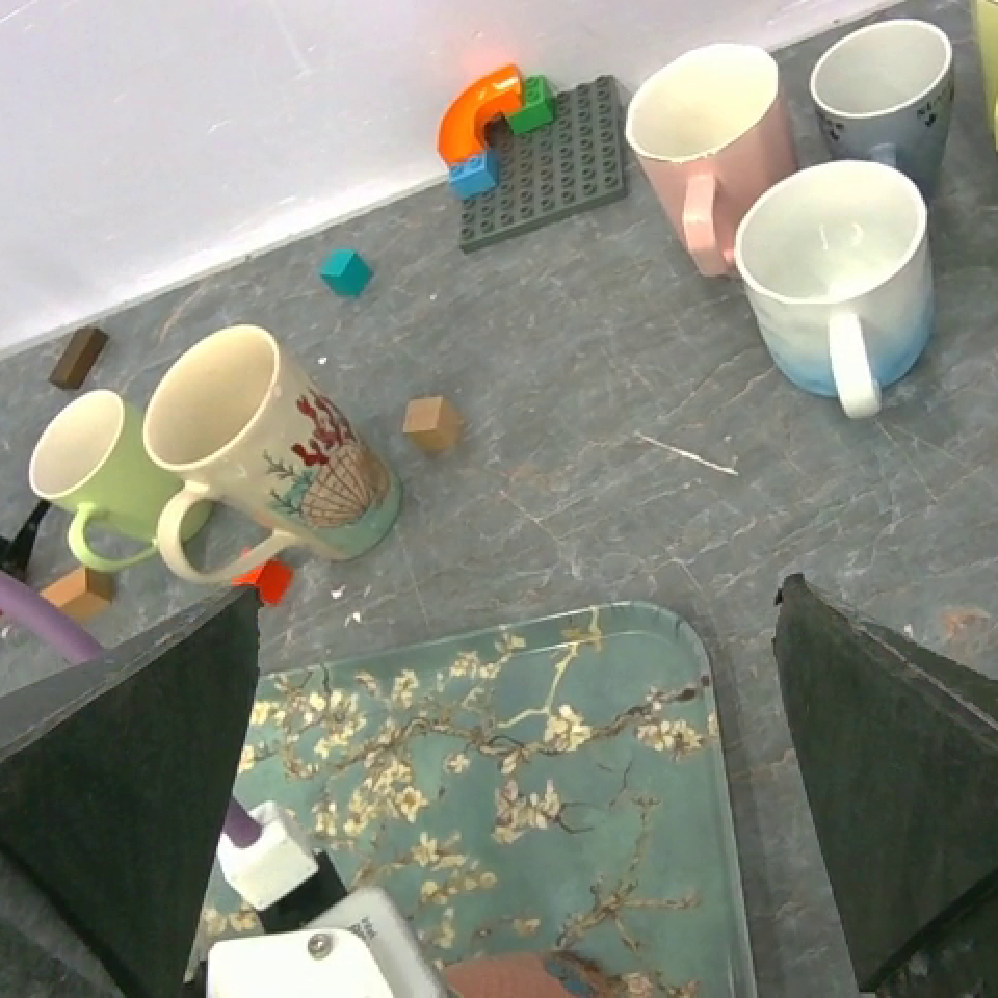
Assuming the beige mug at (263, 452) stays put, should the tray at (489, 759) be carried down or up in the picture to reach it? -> up
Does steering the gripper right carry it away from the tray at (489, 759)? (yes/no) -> yes
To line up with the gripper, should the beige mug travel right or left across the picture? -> right
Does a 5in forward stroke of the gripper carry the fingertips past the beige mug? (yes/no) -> no
